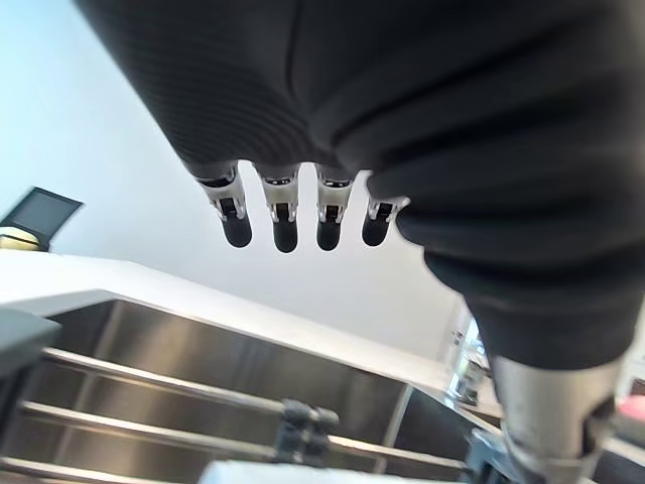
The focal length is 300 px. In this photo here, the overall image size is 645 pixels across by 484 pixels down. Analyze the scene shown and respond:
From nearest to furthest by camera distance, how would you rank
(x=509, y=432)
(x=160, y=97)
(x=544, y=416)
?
(x=160, y=97) < (x=544, y=416) < (x=509, y=432)

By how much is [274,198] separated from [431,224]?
110 mm

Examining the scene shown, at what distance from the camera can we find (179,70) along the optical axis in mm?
61

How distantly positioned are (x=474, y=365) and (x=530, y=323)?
442mm

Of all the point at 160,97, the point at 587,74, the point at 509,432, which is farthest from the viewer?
the point at 509,432

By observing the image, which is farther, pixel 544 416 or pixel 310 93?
pixel 544 416

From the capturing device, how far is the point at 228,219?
0.161 m

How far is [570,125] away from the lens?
46 millimetres

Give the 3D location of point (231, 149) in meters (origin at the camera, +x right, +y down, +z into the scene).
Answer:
(-0.028, -0.028, 0.085)

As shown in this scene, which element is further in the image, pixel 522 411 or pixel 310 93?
pixel 522 411

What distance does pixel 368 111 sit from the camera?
56 millimetres

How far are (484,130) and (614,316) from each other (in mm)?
47

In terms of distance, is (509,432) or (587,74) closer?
(587,74)

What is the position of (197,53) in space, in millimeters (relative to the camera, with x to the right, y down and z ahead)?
(-26, -37, 58)

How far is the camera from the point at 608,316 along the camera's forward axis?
62mm

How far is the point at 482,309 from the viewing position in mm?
77

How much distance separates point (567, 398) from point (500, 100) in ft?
0.265

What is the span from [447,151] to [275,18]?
36 mm

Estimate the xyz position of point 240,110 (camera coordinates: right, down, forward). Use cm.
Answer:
(-2.1, -3.2, 6.9)

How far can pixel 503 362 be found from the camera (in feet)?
0.282

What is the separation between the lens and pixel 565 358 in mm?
71

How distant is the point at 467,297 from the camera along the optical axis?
7.8 centimetres
